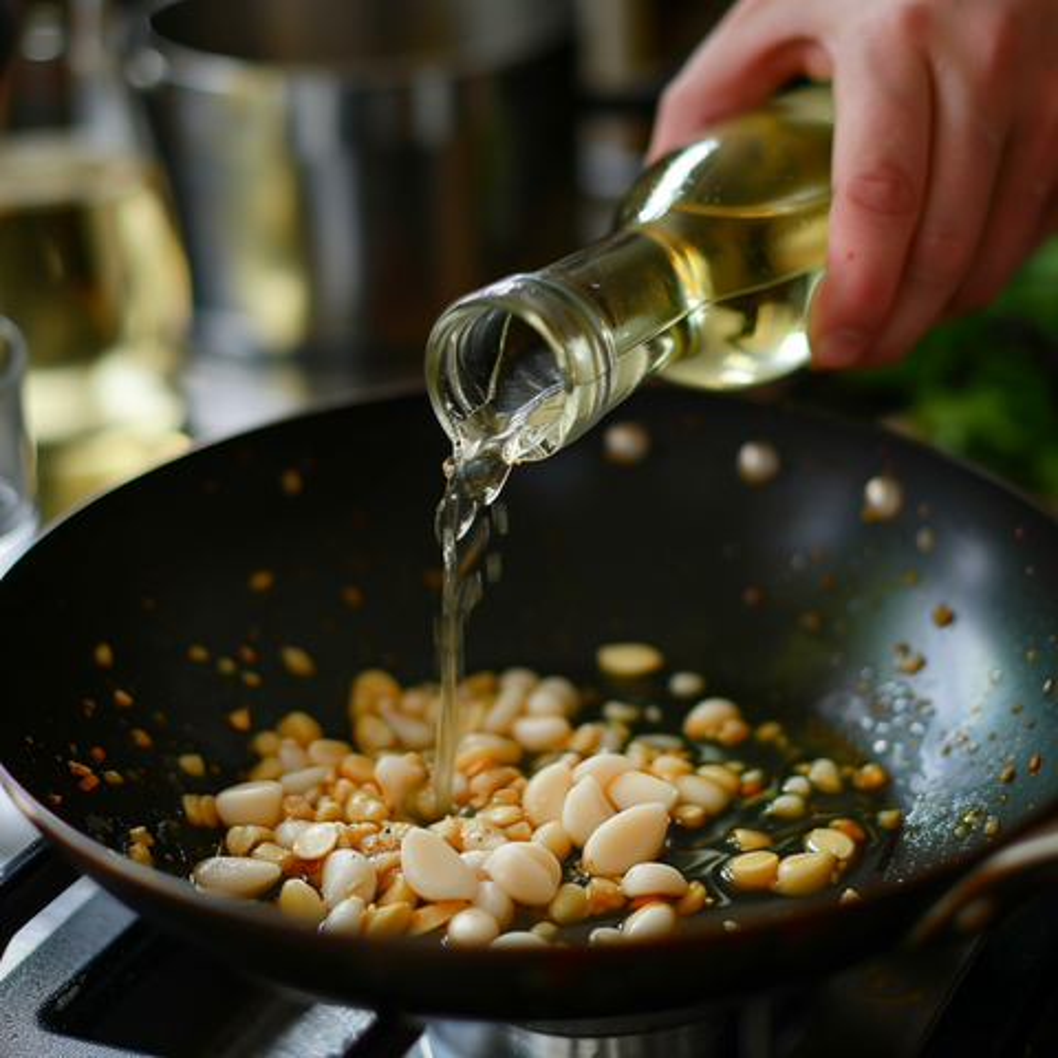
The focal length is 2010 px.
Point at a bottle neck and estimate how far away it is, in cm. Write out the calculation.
Pixel: (521, 366)
Edges: (433, 400), (611, 331)
Size in pixels = sqrt((611 - 433)^2 + (400 - 331)^2) = 191 px
True size ≈ 3.4 cm
Distance from the camera = focal length * true size / size in pixels = 2010 * 3.4 / 191 = 35.8 cm
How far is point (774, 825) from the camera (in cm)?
37.4
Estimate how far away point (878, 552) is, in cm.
40.5
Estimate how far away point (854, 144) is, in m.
0.347
